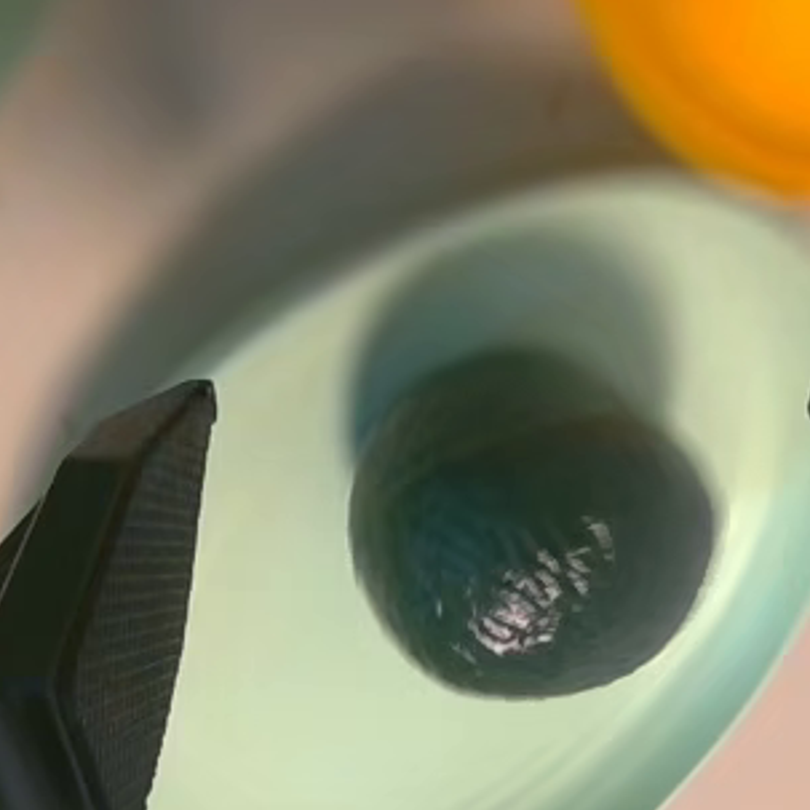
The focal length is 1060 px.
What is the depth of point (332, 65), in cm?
16.0
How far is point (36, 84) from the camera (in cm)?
14.0
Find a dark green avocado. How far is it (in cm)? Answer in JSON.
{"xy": [527, 533], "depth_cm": 16.6}
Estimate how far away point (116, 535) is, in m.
0.094
